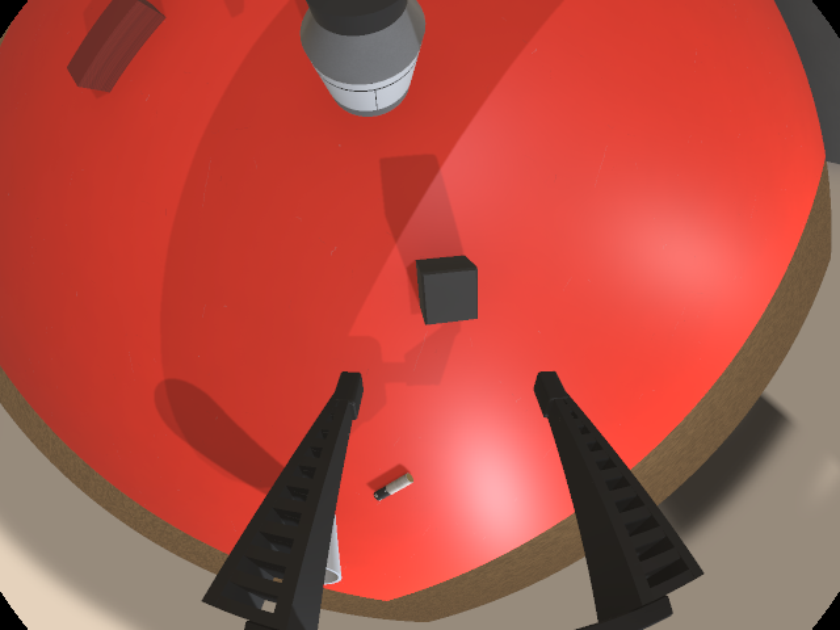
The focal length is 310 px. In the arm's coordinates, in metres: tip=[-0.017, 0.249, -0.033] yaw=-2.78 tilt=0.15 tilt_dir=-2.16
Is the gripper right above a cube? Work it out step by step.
Cube: at (448, 289)
Where the gripper would land: (428, 315)
Gap right in the picture ≈ 0.011 m
Gap up in the picture ≈ 0.015 m
Picture right, in the arm's axes = (cos(yaw), sin(yaw)) = (cos(-2.78), sin(-2.78)) = (-0.935, -0.354)
Picture up, in the arm's axes = (-sin(yaw), cos(yaw)) = (0.354, -0.935)
Move = gap right × picture right + gap up × picture up = 0.011 × (-0.935, -0.354) + 0.015 × (0.354, -0.935) = (-0.005, -0.018) m
Goal = tip + move = (-0.017, 0.249) + (-0.005, -0.018) = (-0.022, 0.231) m
Distance to move = √((-0.005)² + (-0.018)²) = 0.019 m
Lined up (within 0.02 m)? 0.019 < 0.02, so yes
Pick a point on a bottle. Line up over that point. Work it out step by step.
Bottle: at (364, 50)
Where the gripper would land: (428, 315)
Gap right in the picture ≈ -0.028 m
Gap up in the picture ≈ 0.116 m
Picture right, in the arm's axes = (cos(yaw), sin(yaw)) = (cos(-2.78), sin(-2.78)) = (-0.935, -0.354)
Picture up, in the arm's axes = (-sin(yaw), cos(yaw)) = (0.354, -0.935)
Move = gap right × picture right + gap up × picture up = -0.028 × (-0.935, -0.354) + 0.116 × (0.354, -0.935) = (0.067, -0.099) m
Goal = tip + move = (-0.017, 0.249) + (0.067, -0.099) = (0.050, 0.150) m
Distance to move = √(0.067² + (-0.099)²) = 0.120 m
Already lined up (within 0.02 m)? 0.120 ≥ 0.02, so no
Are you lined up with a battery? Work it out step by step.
Battery: at (394, 487)
Where the gripper would land: (428, 315)
Gap right in the picture ≈ -0.025 m
Gap up in the picture ≈ -0.183 m
Picture right, in the arm's axes = (cos(yaw), sin(yaw)) = (cos(-2.78), sin(-2.78)) = (-0.935, -0.354)
Picture up, in the arm's axes = (-sin(yaw), cos(yaw)) = (0.354, -0.935)
Move = gap right × picture right + gap up × picture up = -0.025 × (-0.935, -0.354) + (-0.183) × (0.354, -0.935) = (-0.041, 0.180) m
Goal = tip + move = (-0.017, 0.249) + (-0.041, 0.180) = (-0.058, 0.429) m
Distance to move = √((-0.041)² + 0.180²) = 0.185 m
Lined up (within 0.02 m)? 0.185 ≥ 0.02, so no
